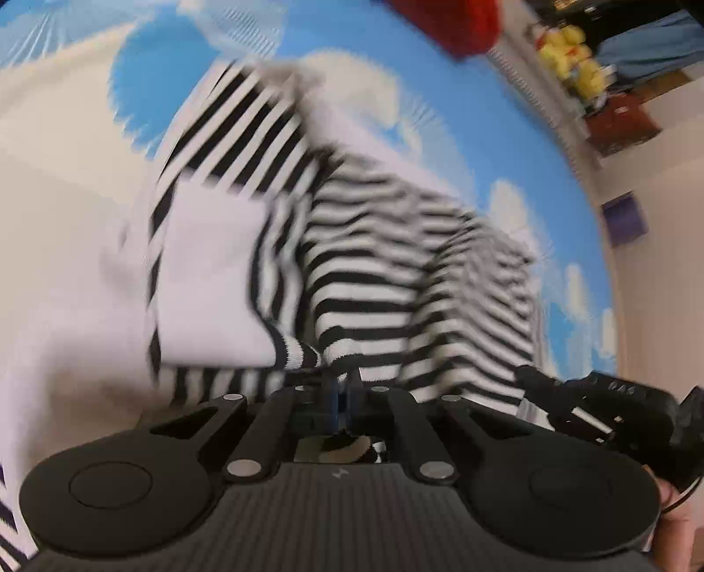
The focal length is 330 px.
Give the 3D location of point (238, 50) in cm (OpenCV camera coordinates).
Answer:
(-9.3, -21.3, 21.5)

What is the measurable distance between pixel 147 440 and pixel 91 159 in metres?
0.17

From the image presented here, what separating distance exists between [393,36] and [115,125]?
0.45 metres

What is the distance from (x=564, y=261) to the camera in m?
0.55

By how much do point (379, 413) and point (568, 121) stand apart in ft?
4.76

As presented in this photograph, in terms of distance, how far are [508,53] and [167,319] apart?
1.27 m

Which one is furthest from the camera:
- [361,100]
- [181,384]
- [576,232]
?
[576,232]

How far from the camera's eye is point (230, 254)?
6.59 inches

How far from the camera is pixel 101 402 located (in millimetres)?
108

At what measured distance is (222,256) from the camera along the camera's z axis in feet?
0.54

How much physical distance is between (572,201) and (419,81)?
66.4 cm

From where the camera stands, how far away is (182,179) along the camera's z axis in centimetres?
15.9

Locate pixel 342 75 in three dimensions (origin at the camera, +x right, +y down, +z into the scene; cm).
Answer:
(-0.3, -22.9, 28.8)

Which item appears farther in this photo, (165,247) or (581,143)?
(581,143)

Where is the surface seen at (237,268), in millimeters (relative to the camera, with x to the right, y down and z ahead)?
(-58, -14, 169)

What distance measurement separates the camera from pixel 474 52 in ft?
1.63

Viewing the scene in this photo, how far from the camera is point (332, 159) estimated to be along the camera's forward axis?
22.1 cm

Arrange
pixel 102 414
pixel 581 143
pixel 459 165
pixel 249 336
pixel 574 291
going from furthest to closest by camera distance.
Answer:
pixel 581 143
pixel 574 291
pixel 459 165
pixel 249 336
pixel 102 414

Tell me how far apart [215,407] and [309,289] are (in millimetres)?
110

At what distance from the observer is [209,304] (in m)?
0.15

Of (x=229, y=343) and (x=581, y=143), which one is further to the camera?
(x=581, y=143)

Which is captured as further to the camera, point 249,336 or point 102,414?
point 249,336

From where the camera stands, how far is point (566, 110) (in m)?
0.93
